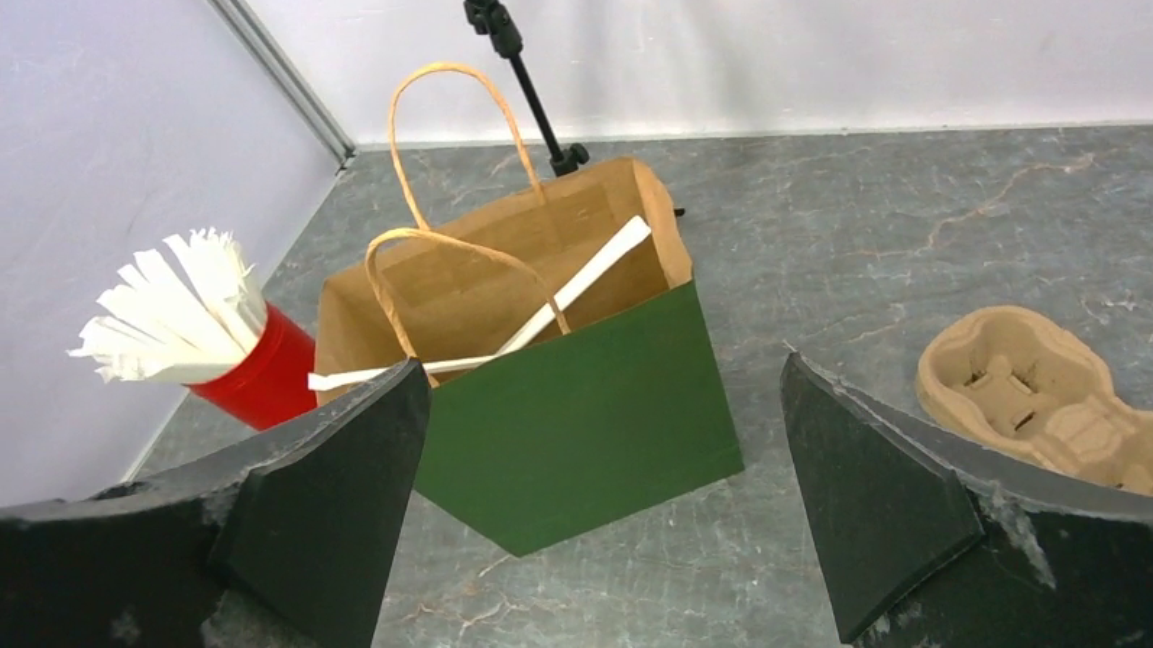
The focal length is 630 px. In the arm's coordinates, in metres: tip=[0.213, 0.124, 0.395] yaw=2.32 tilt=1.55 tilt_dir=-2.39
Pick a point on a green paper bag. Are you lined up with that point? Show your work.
Green paper bag: pixel (580, 430)
Where the gripper would land if lowered vertically: (763, 647)
Error right in the picture ~ -0.083 m
Error up in the picture ~ 0.102 m
Picture right, in the arm's axes = (cos(yaw), sin(yaw)) = (cos(2.32), sin(2.32)) = (-0.681, 0.732)
Picture up, in the arm's axes = (-sin(yaw), cos(yaw)) = (-0.732, -0.681)
Move = error right * picture right + error up * picture up = -0.083 * (-0.681, 0.732) + 0.102 * (-0.732, -0.681) = (-0.018, -0.130) m
Target = tip + move = (0.213, 0.124) + (-0.018, -0.130) = (0.195, -0.006) m
Length of the move = sqrt((-0.018)**2 + (-0.130)**2) = 0.131 m
Lined up (within 0.02 m)? 0.131 >= 0.02, so no
